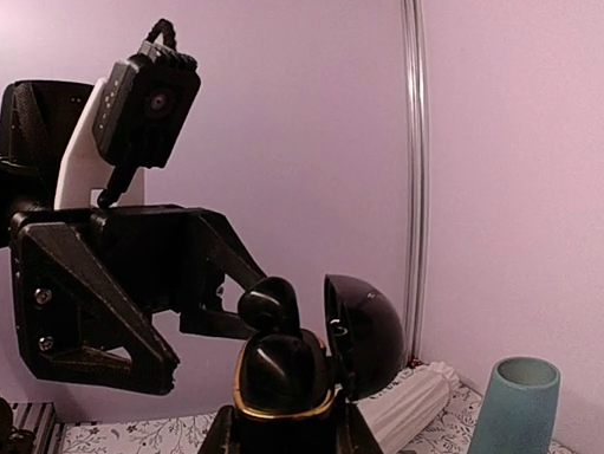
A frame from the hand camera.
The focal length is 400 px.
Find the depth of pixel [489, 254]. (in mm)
636 millimeters.
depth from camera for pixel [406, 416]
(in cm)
50.8 centimeters.
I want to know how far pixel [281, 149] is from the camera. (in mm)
684 millimeters.
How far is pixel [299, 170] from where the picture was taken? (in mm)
702 millimeters.
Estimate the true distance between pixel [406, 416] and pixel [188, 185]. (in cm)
48.5 centimeters.
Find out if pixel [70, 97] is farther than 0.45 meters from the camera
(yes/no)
No.
